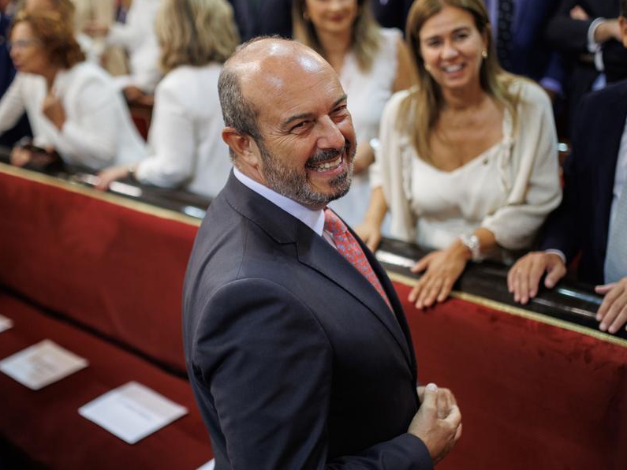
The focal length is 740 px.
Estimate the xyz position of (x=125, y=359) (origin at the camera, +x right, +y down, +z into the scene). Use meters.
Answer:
(-0.72, 0.48, 2.77)

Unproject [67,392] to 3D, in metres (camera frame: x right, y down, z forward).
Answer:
(-0.87, 0.56, 2.55)

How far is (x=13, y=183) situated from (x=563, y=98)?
2470 millimetres

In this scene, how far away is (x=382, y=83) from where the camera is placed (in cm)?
279

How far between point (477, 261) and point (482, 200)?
11.7 inches

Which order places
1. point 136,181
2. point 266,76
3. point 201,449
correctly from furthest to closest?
point 136,181
point 201,449
point 266,76

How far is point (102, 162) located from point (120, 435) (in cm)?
130

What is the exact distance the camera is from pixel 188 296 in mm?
1170

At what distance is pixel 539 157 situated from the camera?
2027 millimetres

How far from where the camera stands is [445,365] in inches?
71.0

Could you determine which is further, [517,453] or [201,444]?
[201,444]

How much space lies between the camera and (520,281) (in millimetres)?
1723

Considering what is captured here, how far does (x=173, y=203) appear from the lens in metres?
2.46

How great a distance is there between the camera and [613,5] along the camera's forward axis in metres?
2.81

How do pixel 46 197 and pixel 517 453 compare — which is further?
pixel 46 197

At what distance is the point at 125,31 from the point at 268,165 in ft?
14.0

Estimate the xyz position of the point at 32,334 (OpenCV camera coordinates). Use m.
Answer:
(-1.18, 0.42, 3.02)

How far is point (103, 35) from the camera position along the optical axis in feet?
16.9

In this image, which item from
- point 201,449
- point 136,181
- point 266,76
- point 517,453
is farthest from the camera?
point 136,181

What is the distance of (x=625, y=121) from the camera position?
1.84 m

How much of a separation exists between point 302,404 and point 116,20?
17.4 ft

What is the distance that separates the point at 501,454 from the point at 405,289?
1.47 ft

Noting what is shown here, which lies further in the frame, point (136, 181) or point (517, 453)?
point (136, 181)
